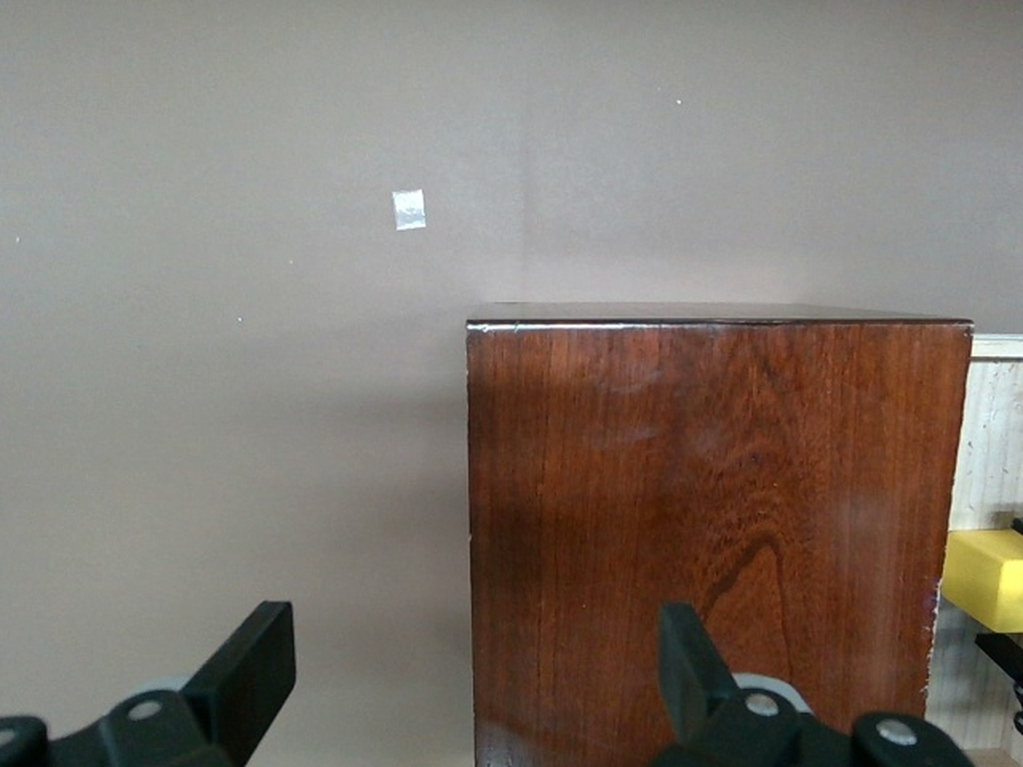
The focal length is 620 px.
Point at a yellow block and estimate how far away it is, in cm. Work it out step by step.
Pixel: (982, 582)
Endpoints: (982, 531), (982, 622)
Size in pixels = 622 - 531 = 91 px
Physical size ≈ 6.0 cm
Depth = focal length * physical size / size in pixels = 620 * 6.0 / 91 = 40.9 cm
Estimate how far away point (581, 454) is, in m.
0.319
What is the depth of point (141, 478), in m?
0.532
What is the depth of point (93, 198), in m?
0.492
